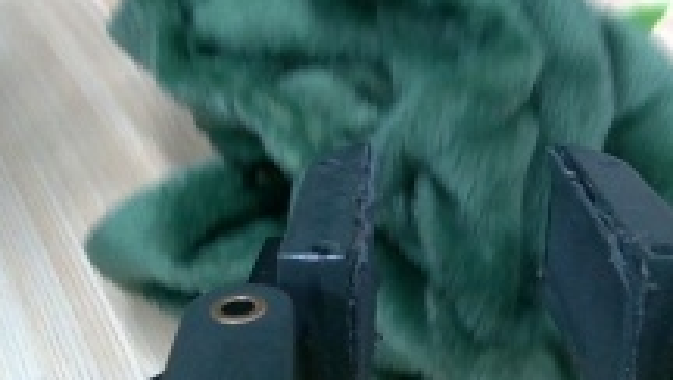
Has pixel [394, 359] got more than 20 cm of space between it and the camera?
no
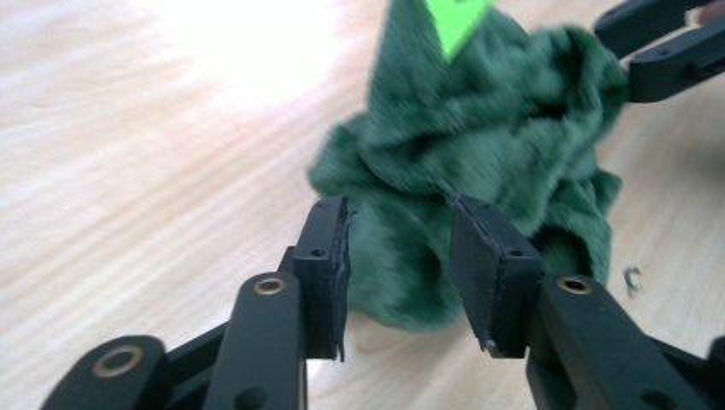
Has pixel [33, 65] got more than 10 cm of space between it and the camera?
yes
